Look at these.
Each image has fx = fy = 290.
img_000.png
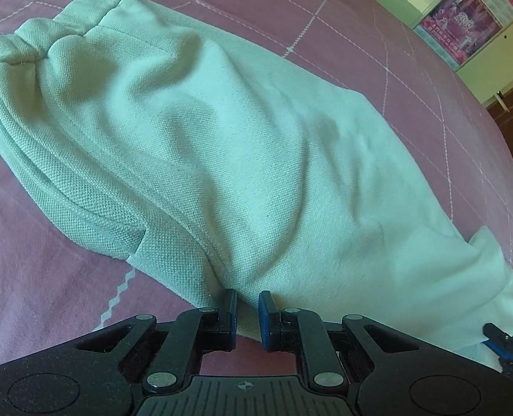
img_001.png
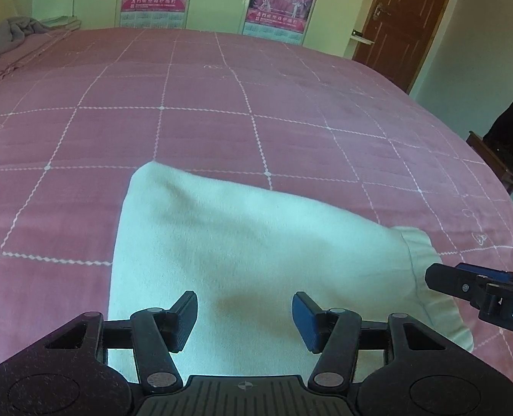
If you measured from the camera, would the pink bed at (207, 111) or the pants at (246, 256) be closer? the pants
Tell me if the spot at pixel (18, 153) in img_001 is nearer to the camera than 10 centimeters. no
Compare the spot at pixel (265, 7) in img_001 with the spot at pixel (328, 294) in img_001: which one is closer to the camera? the spot at pixel (328, 294) in img_001
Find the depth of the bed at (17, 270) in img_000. ~10.4 centimeters
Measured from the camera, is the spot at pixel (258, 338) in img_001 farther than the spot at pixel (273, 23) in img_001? no
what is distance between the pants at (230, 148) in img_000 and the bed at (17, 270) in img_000 ~14.6 centimeters
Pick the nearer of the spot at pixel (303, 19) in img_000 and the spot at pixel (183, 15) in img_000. the spot at pixel (183, 15) in img_000
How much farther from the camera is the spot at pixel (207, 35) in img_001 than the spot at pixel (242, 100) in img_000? 74.9 centimeters
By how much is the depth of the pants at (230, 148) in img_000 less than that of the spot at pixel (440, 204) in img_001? 27.1 centimeters
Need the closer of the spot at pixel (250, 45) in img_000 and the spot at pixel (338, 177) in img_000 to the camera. the spot at pixel (338, 177) in img_000
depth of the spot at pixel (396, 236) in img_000 ~22.5 centimeters
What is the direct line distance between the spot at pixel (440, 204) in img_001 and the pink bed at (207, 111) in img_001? ~44.9 centimeters
